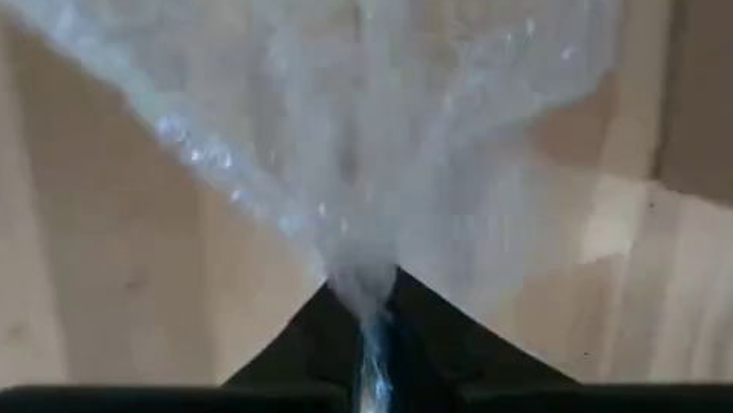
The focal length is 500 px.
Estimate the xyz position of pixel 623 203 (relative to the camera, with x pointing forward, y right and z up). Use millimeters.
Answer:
(246, 122, 2)

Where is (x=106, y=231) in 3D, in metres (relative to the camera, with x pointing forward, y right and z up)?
(0.132, -0.072, -0.007)

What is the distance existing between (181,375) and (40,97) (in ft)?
0.305

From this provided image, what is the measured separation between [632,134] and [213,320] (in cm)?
19.9

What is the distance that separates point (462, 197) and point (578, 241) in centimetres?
7.8

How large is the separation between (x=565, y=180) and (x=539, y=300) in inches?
2.22

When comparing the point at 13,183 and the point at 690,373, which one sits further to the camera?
the point at 690,373

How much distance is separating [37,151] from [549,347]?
23.3cm

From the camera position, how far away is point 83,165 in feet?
0.408

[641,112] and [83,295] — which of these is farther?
[641,112]

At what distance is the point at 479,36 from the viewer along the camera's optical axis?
176 millimetres

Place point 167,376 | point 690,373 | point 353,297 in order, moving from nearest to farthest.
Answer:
point 353,297 < point 167,376 < point 690,373

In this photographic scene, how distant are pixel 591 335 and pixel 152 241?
22.4cm

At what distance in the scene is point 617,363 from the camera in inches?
11.32

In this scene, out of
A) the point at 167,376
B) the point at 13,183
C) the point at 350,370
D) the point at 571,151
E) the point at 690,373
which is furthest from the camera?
the point at 690,373

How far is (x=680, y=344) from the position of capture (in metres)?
0.319

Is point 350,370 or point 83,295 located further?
point 83,295

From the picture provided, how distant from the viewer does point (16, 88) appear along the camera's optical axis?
112 millimetres

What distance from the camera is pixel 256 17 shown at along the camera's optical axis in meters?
0.136

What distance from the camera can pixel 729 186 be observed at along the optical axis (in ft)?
0.762

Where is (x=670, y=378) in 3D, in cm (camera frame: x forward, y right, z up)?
(32.6, 18.9, -10.7)

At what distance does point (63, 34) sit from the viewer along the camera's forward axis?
114 mm

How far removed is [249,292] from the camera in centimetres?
15.9
